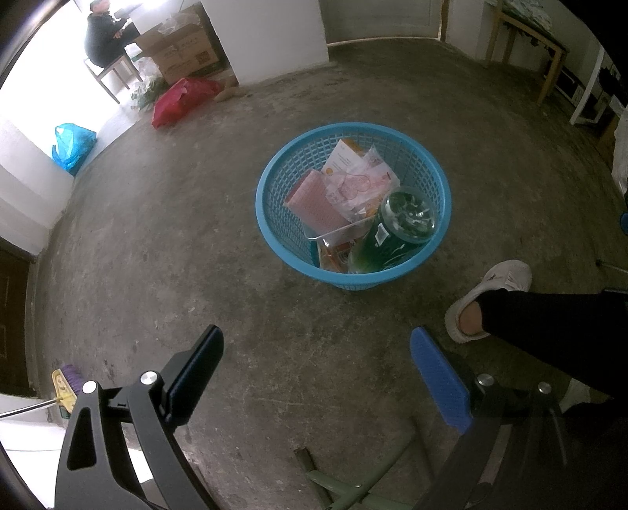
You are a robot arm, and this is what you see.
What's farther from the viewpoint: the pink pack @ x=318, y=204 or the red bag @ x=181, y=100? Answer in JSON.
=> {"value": "red bag"}
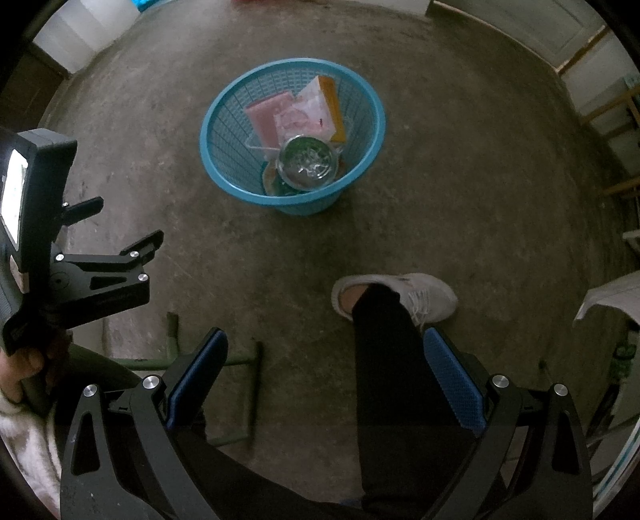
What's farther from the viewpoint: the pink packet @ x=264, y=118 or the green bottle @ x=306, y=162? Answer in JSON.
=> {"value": "pink packet"}
